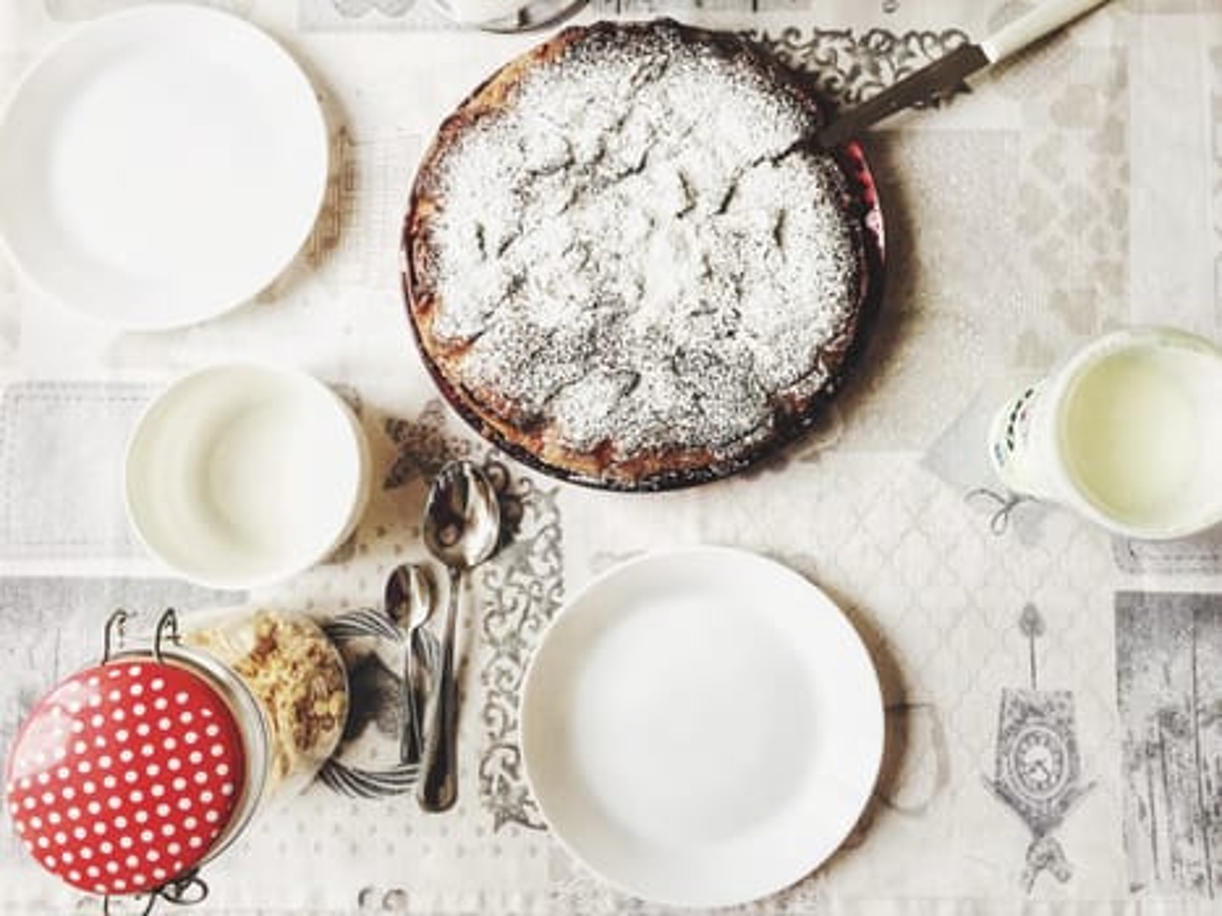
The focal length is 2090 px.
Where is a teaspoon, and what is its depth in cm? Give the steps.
Location: (459, 553)
Edges: (435, 810), (467, 461)
Size in pixels = sqrt((467 - 435)**2 + (810 - 461)**2) = 350 px
Real size ~ 19.1 cm
Depth = focal length * real size / size in pixels = 2090 * 19.1 / 350 = 114.1 cm
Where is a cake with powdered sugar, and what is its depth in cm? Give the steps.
Location: (639, 257)
Edges: (582, 477), (697, 32)
Size in pixels = sqrt((697 - 582)**2 + (477 - 32)**2) = 460 px
Real size ~ 24.4 cm
Depth = focal length * real size / size in pixels = 2090 * 24.4 / 460 = 110.9 cm
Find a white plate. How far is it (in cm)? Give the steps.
Location: (702, 726)
Edges: (522, 718), (880, 736)
Size in pixels = sqrt((880 - 522)**2 + (736 - 718)**2) = 358 px
Real size ~ 19.6 cm
Depth = focal length * real size / size in pixels = 2090 * 19.6 / 358 = 114.4 cm
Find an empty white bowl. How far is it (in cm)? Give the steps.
Location: (247, 475)
Edges: (126, 501), (367, 448)
Size in pixels = sqrt((367 - 126)**2 + (501 - 448)**2) = 247 px
Real size ~ 13.4 cm
Depth = focal length * real size / size in pixels = 2090 * 13.4 / 247 = 113.4 cm
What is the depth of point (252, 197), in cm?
116.5
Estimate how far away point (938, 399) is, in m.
1.15
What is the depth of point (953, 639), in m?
1.14
